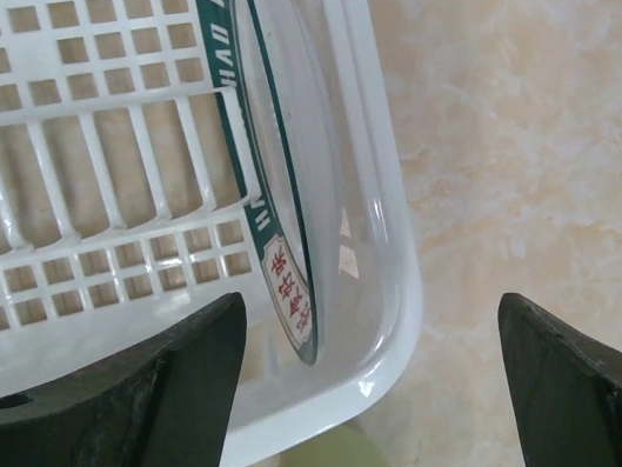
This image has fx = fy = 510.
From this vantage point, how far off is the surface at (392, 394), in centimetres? roughly 35.7 centimeters
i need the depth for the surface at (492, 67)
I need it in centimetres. roughly 34.2 centimeters
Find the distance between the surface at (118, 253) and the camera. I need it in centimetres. roughly 32.2 centimeters
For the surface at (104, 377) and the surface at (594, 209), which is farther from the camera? the surface at (594, 209)
